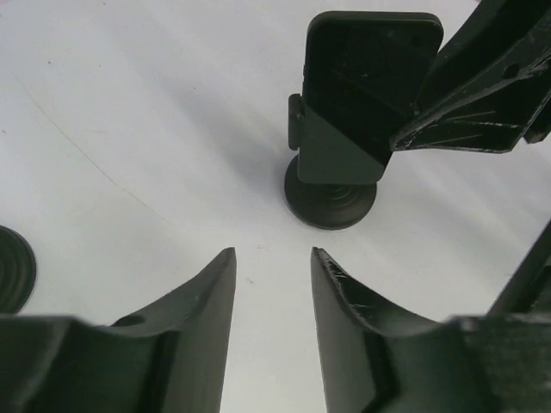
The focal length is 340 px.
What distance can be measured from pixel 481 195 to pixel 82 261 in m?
0.517

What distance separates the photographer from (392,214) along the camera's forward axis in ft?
1.441

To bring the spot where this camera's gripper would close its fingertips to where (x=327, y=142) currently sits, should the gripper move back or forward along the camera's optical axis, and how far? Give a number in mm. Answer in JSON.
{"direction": "forward", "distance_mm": 97}

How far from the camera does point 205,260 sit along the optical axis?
377 mm

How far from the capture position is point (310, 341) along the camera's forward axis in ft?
1.225

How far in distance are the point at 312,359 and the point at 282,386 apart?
1.66 inches

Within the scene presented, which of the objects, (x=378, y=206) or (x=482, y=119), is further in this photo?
(x=378, y=206)

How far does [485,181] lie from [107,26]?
56.6 cm

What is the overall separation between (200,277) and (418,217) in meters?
0.399

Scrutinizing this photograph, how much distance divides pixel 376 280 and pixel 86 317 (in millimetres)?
323

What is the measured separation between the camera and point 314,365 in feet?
1.201

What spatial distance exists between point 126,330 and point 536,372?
0.063 meters

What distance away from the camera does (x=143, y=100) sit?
1.375 ft

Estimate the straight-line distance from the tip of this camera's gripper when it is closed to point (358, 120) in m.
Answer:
0.123

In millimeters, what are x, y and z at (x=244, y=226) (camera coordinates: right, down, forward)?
(-40, 21, 397)

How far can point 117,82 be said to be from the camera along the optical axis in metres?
0.419

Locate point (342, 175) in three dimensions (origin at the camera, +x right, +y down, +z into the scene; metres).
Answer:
(0.053, -0.029, 0.281)

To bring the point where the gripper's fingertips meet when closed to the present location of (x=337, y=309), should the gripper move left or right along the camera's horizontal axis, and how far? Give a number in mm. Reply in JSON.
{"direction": "right", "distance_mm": 17}

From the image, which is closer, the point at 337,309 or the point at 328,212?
the point at 337,309

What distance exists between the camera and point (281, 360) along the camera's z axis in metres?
0.362

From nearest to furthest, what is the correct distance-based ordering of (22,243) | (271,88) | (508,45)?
(508,45) < (22,243) < (271,88)

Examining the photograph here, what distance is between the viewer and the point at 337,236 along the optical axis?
416 millimetres

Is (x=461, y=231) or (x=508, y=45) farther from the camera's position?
(x=461, y=231)

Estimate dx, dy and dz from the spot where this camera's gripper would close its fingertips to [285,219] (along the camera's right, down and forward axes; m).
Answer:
(0.010, -0.005, 0.260)

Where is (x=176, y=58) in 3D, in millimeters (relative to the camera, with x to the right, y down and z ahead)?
(-135, -200, 445)

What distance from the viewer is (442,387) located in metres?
0.038

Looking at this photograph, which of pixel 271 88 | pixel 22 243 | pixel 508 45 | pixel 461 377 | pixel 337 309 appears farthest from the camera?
pixel 271 88
